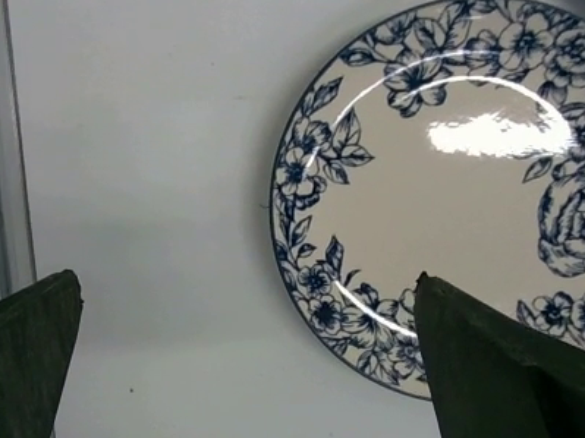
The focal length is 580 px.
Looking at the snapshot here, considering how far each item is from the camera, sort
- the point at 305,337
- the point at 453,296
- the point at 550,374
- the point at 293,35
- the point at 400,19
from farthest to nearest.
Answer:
the point at 305,337 > the point at 293,35 > the point at 400,19 > the point at 453,296 > the point at 550,374

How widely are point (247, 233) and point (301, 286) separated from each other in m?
0.045

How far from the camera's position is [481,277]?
0.331m

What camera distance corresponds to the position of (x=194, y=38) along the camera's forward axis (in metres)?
0.316

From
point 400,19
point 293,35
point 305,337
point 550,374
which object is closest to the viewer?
point 550,374

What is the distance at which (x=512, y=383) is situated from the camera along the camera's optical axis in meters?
0.091

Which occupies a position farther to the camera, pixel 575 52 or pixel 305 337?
pixel 305 337

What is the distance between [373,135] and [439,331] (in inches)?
7.78

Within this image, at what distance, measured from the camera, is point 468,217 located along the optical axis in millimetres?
326

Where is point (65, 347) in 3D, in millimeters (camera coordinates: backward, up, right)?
(-137, -31, -55)

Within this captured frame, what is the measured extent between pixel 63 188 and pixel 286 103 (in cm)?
13.7

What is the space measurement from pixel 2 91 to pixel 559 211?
32.2 cm

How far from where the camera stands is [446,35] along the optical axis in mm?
299

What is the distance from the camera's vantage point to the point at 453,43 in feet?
0.989

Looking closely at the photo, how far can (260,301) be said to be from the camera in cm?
33.6

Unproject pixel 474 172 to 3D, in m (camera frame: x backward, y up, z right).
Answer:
(-0.318, 0.026, 0.099)

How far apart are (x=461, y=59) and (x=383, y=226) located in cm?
9.8

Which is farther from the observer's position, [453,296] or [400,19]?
[400,19]

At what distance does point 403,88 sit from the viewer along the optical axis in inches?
12.14

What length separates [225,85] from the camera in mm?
319

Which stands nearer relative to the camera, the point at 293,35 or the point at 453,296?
the point at 453,296

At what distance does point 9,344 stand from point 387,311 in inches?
9.74

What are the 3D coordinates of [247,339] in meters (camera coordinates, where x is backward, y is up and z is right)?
(-0.340, -0.071, -0.027)
